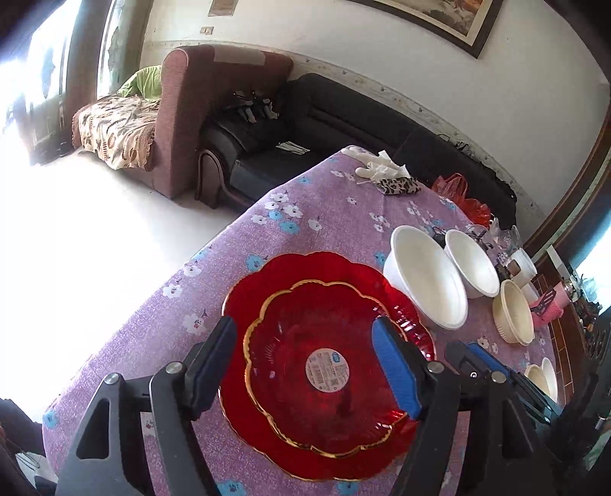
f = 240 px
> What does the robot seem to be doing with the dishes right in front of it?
Handling or stacking red plates
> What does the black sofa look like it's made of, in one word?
Leather
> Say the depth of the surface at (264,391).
about 15.3 cm
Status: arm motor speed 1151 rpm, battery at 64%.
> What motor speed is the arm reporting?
The arm is reporting a motor speed of 1151 rpm.
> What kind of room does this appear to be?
A living room
